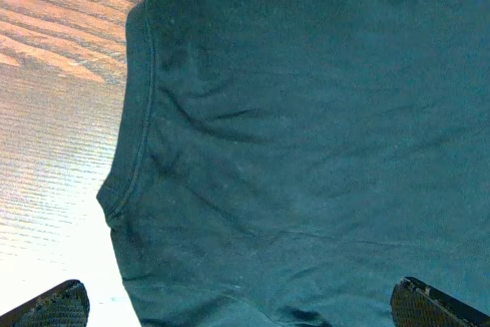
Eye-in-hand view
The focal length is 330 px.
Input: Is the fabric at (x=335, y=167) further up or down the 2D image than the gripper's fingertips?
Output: The fabric at (x=335, y=167) is further up in the 2D image.
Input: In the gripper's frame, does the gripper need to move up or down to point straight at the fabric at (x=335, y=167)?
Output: It's down in the gripper's frame.
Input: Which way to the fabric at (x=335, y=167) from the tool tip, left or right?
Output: The answer is right.
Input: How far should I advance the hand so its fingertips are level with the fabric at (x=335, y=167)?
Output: About 21.2 centimeters, forward only.
